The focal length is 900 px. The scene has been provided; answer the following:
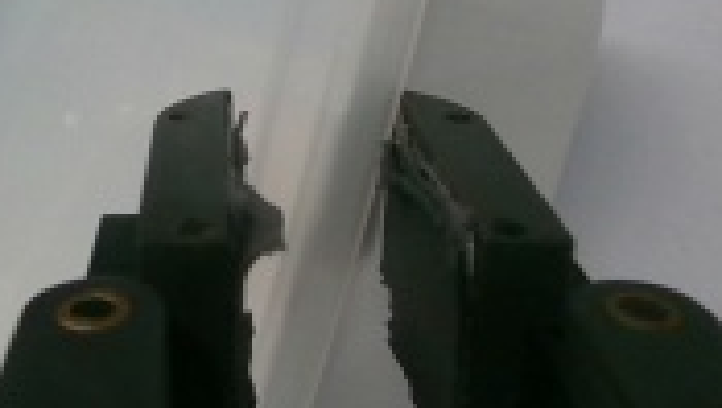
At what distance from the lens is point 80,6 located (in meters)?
0.156

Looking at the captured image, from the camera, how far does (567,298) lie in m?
0.075

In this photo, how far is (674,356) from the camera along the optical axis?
68 millimetres

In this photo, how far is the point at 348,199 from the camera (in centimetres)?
10.2

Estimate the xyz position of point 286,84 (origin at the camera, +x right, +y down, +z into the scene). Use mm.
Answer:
(-9, -14, 107)

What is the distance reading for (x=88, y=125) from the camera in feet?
0.503

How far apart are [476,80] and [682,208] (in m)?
0.056

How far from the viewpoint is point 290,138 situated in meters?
0.103

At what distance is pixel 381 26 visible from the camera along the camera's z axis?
99 millimetres

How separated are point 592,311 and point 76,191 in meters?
0.106

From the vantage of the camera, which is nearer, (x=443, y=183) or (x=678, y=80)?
(x=443, y=183)

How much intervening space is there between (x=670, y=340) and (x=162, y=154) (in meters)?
0.047

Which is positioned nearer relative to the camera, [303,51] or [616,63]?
[303,51]

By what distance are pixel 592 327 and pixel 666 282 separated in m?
0.101

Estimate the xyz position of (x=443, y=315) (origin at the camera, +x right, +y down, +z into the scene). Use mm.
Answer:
(7, 9, 81)

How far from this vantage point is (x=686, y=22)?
17.8cm

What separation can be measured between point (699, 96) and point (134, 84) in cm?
10.3

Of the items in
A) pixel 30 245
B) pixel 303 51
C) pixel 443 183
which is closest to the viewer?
pixel 443 183

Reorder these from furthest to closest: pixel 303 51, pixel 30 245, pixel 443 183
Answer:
1. pixel 30 245
2. pixel 303 51
3. pixel 443 183

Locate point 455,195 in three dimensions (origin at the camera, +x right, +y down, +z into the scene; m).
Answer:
(0.008, -0.001, 0.081)

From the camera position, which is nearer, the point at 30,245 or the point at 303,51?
the point at 303,51

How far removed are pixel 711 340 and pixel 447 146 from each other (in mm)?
31

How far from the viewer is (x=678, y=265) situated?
166 mm
